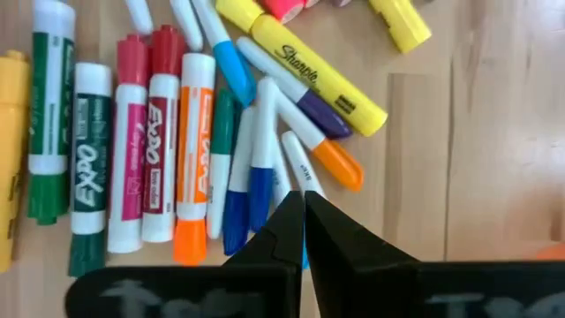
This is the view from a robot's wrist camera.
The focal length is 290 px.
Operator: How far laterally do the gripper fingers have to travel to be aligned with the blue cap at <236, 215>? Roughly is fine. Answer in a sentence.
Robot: The horizontal offset in the image from the tool tip to the blue cap at <236, 215> is 4 centimetres left.
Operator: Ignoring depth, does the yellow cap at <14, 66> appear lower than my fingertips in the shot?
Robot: No.
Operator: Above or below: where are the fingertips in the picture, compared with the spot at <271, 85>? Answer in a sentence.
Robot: In the picture, the fingertips are below the spot at <271, 85>.
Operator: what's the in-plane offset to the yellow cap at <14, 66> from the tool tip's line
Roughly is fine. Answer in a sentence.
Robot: You point straight at the yellow cap at <14, 66> after moving 16 centimetres left and 5 centimetres up.
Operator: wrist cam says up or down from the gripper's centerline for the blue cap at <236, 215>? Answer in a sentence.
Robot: Per the wrist feed, pointing the jaws at the blue cap at <236, 215> needs a move down.
